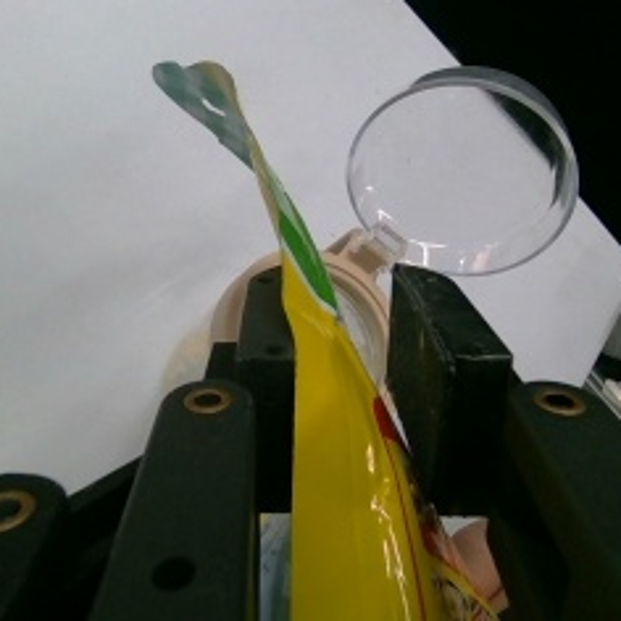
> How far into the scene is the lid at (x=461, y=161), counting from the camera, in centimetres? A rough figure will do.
20cm.
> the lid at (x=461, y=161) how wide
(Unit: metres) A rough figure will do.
0.08m.
